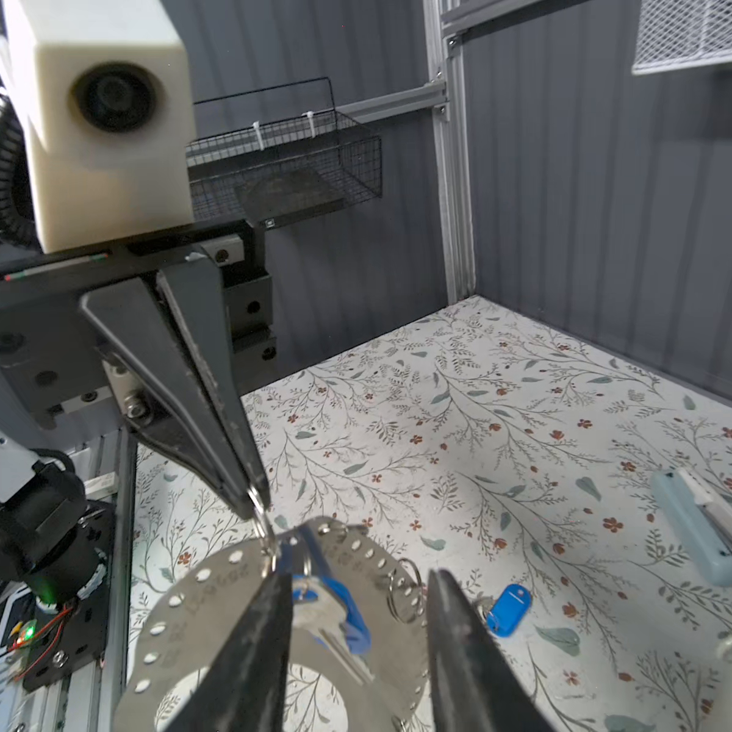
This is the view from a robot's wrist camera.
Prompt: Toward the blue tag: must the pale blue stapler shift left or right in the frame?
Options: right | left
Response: left

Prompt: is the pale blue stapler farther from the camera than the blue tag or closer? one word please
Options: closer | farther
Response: farther

